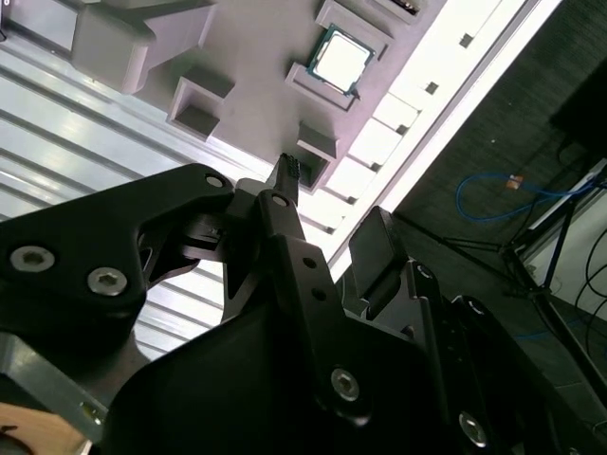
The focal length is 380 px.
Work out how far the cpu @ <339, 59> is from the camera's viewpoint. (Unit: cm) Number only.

27.2

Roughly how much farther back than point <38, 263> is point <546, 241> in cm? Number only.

117.0

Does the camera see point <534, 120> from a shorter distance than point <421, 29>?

no

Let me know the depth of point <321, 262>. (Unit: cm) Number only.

9.5

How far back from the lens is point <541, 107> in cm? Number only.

112.3

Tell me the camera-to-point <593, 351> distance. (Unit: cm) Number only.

154.0

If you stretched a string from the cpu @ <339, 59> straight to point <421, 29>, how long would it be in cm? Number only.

6.4

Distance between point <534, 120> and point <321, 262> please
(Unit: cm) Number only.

131.0

